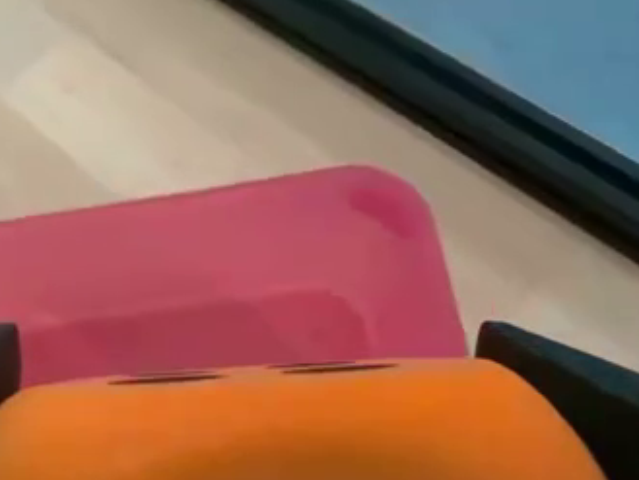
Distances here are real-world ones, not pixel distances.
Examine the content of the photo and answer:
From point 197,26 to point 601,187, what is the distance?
0.570 ft

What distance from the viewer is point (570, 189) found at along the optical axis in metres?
0.239

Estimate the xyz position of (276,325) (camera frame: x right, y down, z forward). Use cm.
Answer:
(-1.6, 3.0, 22.1)

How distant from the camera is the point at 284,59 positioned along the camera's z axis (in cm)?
27.4

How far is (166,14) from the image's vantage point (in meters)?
0.281

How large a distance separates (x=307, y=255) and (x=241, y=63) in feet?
0.313

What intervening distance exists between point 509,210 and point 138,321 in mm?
141

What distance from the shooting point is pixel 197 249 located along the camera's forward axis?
0.759 feet

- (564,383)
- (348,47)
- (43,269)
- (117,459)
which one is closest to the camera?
(117,459)

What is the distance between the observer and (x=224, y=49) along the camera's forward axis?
274 millimetres

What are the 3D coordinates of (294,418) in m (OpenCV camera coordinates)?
(-0.003, 0.019, 0.068)

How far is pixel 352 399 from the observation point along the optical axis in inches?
2.85

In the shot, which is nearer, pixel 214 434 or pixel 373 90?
pixel 214 434

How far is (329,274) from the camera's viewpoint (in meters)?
0.230

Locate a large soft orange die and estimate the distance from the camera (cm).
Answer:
(257, 479), 6.3 cm

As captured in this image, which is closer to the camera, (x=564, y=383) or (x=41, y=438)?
(x=41, y=438)

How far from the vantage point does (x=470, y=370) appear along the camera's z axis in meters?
0.081

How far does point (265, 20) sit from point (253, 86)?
34 millimetres
